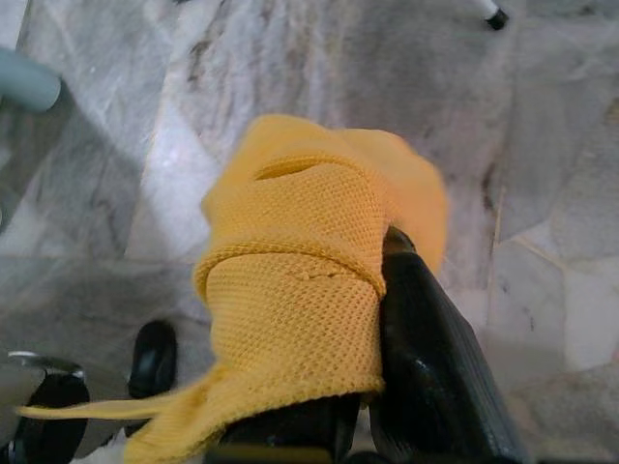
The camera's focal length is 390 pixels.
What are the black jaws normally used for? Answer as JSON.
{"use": "gripping objects"}
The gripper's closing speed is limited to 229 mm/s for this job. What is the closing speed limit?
229 mm/s
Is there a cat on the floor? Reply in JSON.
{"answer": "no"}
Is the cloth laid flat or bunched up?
The cloth is bunched up.
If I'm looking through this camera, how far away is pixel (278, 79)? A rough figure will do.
0.74 m
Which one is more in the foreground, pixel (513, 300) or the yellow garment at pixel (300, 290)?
the yellow garment at pixel (300, 290)
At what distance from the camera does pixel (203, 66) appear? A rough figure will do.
0.75 m
